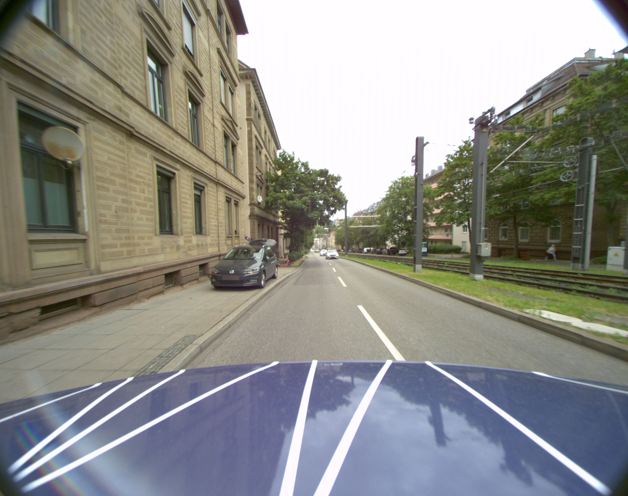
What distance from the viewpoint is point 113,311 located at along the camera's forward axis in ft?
16.7

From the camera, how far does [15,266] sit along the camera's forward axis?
11.3ft

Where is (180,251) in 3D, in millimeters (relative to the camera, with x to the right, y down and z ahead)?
(-4811, 45, 7858)

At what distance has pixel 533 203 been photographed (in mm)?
20288

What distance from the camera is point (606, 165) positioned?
1358 cm

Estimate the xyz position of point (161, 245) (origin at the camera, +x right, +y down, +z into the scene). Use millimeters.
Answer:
(-4802, -160, 6871)

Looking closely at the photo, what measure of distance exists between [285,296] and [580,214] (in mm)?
16053

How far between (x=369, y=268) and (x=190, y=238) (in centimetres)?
1284

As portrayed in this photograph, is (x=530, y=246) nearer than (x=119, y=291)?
No

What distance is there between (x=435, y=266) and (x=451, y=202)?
12666 mm

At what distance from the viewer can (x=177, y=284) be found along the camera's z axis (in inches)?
305

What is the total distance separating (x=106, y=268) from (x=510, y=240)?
35408mm

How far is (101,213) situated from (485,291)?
11172mm

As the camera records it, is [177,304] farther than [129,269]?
Yes

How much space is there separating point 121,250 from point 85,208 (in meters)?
1.18

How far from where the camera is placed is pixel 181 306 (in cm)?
614

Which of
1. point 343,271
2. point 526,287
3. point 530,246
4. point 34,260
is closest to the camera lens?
point 34,260

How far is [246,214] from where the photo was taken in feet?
59.2

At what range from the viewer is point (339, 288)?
9.55 metres

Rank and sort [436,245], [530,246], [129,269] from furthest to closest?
[436,245]
[530,246]
[129,269]

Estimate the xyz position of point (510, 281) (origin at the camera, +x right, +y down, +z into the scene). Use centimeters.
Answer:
(884, 139, 999)

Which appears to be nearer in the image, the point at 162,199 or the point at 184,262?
the point at 162,199

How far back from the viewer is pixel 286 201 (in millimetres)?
17917
